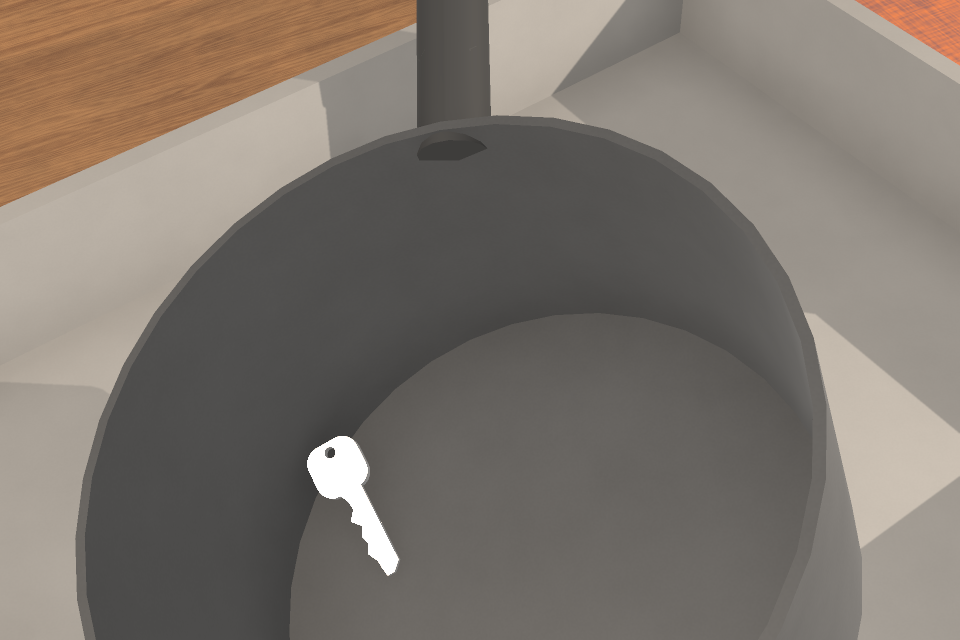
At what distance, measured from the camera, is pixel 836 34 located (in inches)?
23.27

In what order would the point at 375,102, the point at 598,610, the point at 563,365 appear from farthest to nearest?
the point at 375,102, the point at 563,365, the point at 598,610

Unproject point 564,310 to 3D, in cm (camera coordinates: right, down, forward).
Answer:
(3.0, -0.3, 44.5)

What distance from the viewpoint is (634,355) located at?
430 millimetres

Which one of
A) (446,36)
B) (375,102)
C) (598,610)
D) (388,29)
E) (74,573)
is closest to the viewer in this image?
(446,36)

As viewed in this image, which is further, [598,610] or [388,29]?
[388,29]

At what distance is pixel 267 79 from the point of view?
175.9 cm

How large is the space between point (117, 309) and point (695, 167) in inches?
11.20

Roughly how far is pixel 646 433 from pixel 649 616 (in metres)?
0.061

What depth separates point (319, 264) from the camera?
396 mm

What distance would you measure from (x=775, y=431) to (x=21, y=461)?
0.307 m

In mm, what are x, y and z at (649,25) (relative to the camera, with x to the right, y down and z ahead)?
(91, -158, 673)

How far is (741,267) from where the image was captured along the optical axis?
336 mm

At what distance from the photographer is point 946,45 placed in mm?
681

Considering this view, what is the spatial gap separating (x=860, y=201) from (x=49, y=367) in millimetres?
382

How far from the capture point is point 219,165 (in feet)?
1.821

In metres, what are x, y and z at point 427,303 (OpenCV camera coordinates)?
(-0.018, -0.006, 0.432)

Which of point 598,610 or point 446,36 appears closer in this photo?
point 446,36

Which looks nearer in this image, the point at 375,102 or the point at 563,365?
the point at 563,365

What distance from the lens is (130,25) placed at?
1.855 metres

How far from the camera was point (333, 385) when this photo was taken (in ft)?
1.427

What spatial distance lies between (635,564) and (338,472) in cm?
10.7

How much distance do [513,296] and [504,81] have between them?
224 millimetres
